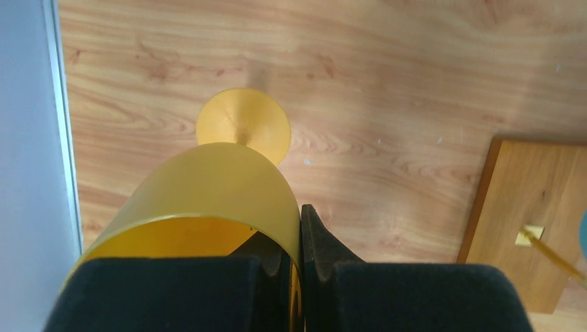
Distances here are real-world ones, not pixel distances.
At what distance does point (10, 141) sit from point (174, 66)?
0.683 ft

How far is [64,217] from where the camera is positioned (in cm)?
43.0

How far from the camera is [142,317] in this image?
3.0 cm

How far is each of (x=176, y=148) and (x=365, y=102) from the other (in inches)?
8.75

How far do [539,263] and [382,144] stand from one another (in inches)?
9.06

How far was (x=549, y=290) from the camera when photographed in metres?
0.352

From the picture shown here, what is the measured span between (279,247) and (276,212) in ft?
0.044

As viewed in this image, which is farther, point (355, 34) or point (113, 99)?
point (113, 99)

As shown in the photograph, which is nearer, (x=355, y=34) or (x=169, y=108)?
(x=355, y=34)

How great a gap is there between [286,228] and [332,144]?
0.248 meters

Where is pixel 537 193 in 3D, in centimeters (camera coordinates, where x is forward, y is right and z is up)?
(31.1, 25.2, -2.6)

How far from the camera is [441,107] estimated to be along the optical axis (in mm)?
309

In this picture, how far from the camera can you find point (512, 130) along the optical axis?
12.21 inches

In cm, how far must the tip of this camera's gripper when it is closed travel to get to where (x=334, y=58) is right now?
20.4

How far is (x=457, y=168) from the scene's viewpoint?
12.98 inches

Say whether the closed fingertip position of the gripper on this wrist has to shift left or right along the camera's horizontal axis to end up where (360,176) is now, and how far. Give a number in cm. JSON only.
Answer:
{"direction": "right", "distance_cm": 7.1}

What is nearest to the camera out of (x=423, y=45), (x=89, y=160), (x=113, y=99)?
(x=423, y=45)

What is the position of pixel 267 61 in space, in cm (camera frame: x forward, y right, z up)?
(30.8, -3.2, 11.1)

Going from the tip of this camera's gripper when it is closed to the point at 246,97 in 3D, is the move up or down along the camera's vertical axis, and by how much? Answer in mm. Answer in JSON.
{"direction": "up", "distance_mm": 70}

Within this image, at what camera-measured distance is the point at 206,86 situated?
1.058ft

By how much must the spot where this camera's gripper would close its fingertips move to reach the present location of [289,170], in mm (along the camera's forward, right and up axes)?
(199, -11, 17)

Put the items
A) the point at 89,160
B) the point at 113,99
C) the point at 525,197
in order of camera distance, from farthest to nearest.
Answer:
the point at 89,160
the point at 113,99
the point at 525,197

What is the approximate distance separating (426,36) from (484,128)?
11.5 centimetres

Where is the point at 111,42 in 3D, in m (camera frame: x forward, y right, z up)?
(0.315, -0.200, 0.135)

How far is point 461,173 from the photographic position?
13.05 inches

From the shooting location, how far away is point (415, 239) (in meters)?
0.365

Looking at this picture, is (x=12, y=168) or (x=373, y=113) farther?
(x=12, y=168)
